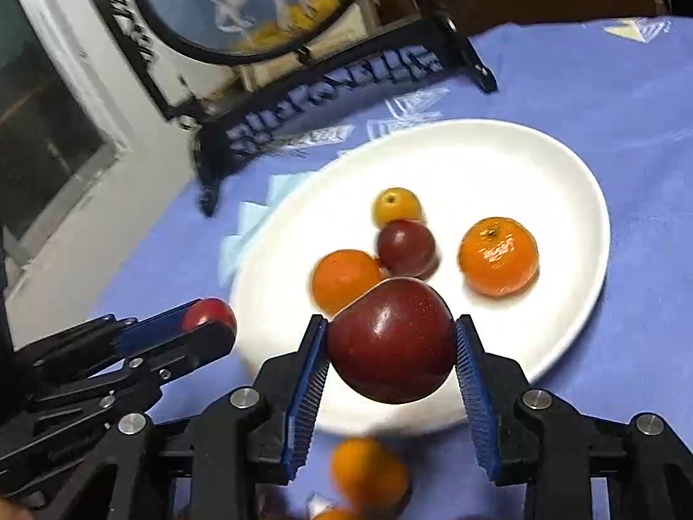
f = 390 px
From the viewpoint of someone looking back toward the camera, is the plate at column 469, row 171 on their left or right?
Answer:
left
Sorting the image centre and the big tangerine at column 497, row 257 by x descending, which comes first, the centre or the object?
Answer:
the object
